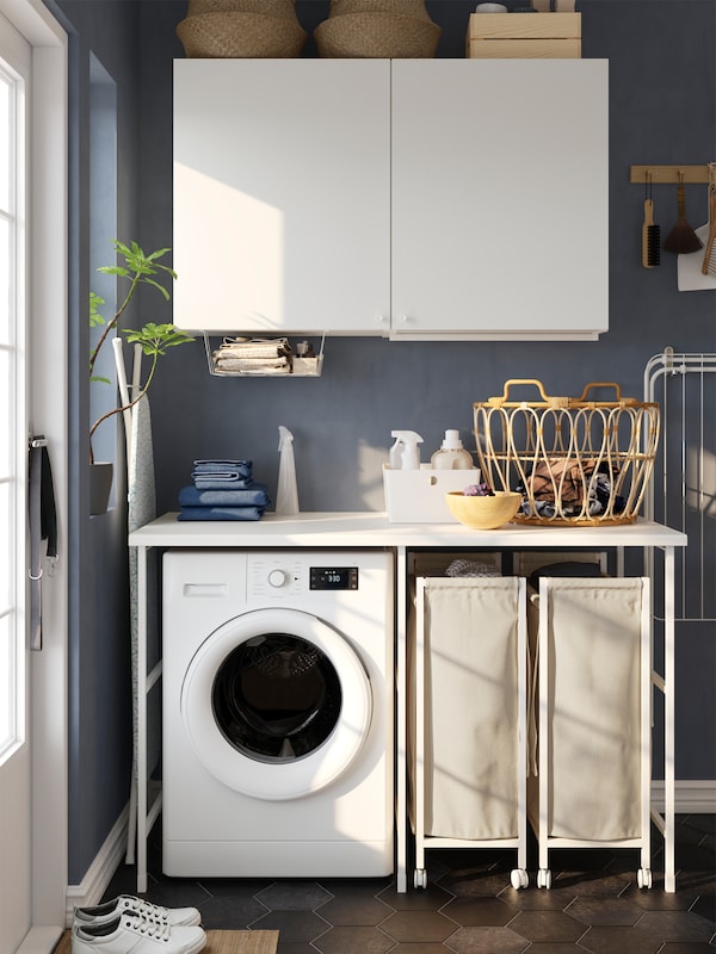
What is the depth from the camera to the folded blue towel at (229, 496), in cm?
277.1
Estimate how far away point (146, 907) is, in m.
2.217
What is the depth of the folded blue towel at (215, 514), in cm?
277.3
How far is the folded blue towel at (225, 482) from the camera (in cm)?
277.3
